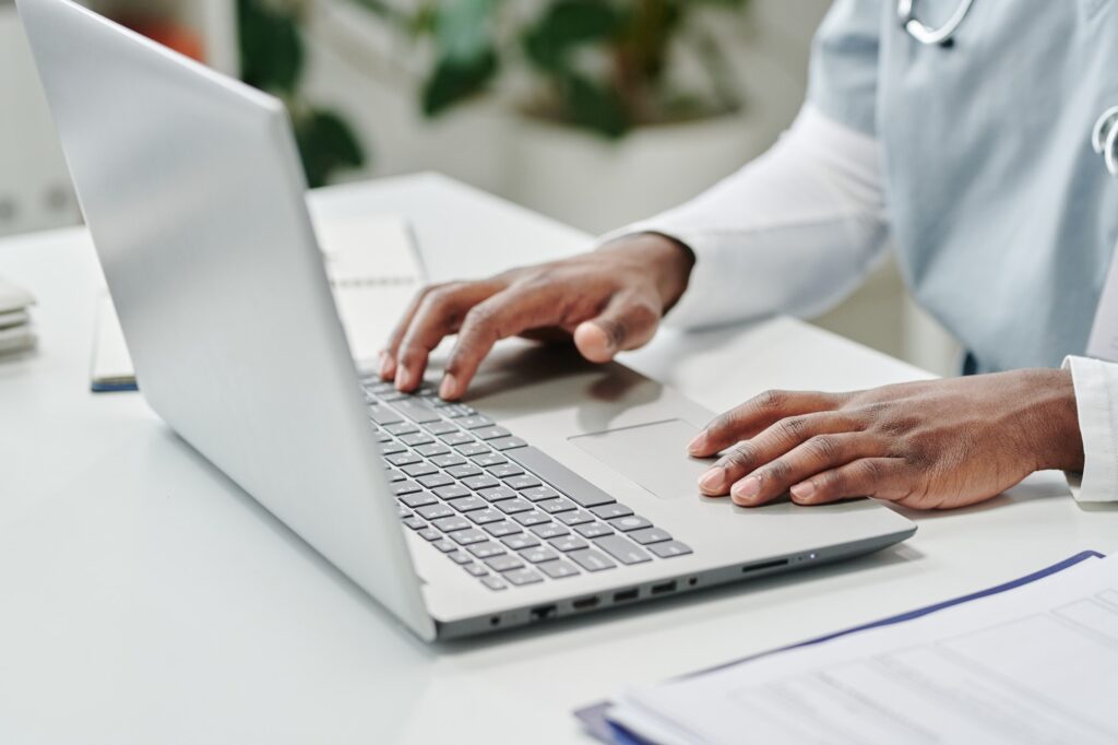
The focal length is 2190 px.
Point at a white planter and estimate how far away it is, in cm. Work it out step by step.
Position in the image: (625, 167)
Edges: (509, 185), (769, 144)
Apparent size = sqrt((769 - 509)^2 + (185 - 144)^2) = 263 px
Real size ≈ 34.9 cm
Distance = focal length * real size / apparent size = 2190 * 34.9 / 263 = 290.6 cm
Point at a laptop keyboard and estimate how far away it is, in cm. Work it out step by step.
Position in the image: (500, 496)
Edges: (370, 420), (686, 554)
Apparent size = sqrt((686 - 370)^2 + (554 - 420)^2) = 343 px
Real size ≈ 17.2 cm
Distance = focal length * real size / apparent size = 2190 * 17.2 / 343 = 109.8 cm
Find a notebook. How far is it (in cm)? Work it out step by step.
Position in the image: (355, 282)
Edges: (93, 363), (421, 262)
Apparent size = sqrt((421 - 93)^2 + (363 - 262)^2) = 343 px
Real size ≈ 23.4 cm
Distance = focal length * real size / apparent size = 2190 * 23.4 / 343 = 149.4 cm
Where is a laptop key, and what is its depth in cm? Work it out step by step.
Position in the image: (560, 476)
Edges: (491, 444), (608, 504)
Apparent size = sqrt((608 - 491)^2 + (504 - 444)^2) = 131 px
Real size ≈ 6.8 cm
Distance = focal length * real size / apparent size = 2190 * 6.8 / 131 = 113.7 cm
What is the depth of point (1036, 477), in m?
1.182
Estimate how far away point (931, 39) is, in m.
1.408
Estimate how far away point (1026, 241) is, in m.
1.393
